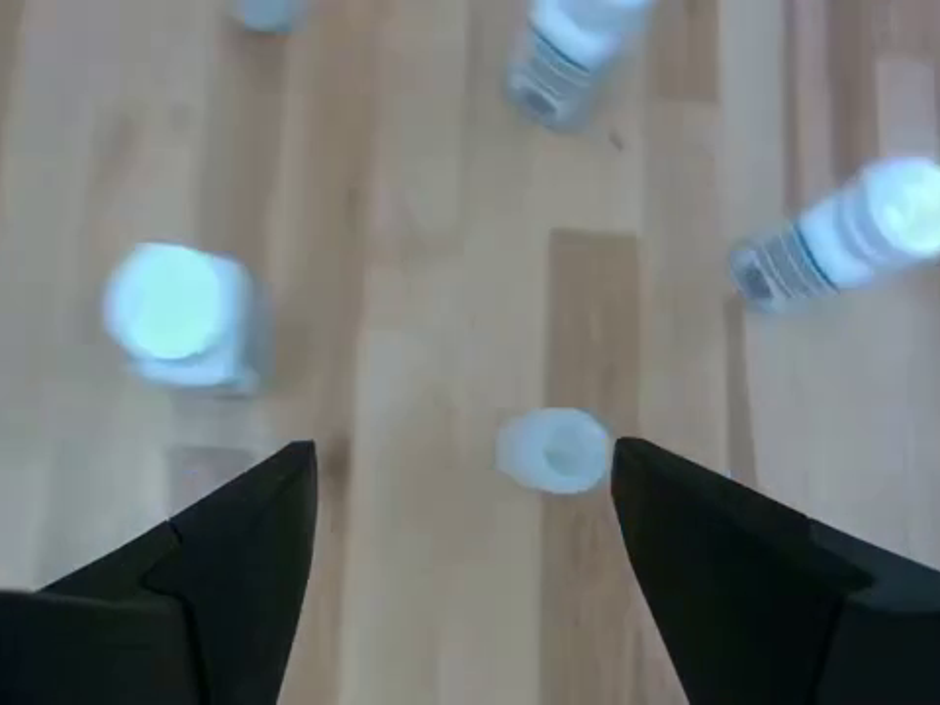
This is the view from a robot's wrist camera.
1. With the gripper at the image centre, which of its sides is less likely to bump the labelled bottle at (187, 314), left or right?
A: left
B: right
B
2. Moving from the labelled bottle at (187, 314) to the white bottle at (882, 226), does the horizontal pixel coordinate increase?
A: no
B: yes
B
3. Hit the white bottle at (882, 226) sideways toward the nearest side edge of the frame. Which way is that, right or left?
A: right
B: left
A
